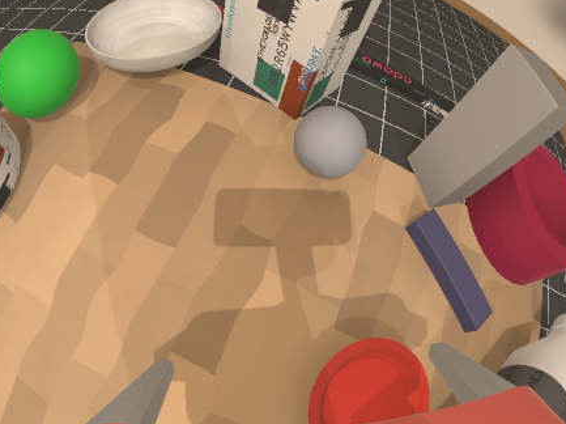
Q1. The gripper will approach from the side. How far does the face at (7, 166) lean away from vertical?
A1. 0 deg.

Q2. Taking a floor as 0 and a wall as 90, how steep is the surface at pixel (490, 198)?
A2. 90 deg.

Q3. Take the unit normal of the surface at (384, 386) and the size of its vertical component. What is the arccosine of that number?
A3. 0 deg.

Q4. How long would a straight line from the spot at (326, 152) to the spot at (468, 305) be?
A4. 119 mm.

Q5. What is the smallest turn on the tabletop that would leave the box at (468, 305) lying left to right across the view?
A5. 58 deg.

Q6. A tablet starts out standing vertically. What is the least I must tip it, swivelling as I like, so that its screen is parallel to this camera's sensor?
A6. 62 deg.

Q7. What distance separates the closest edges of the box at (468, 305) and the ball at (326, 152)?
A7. 46 mm.

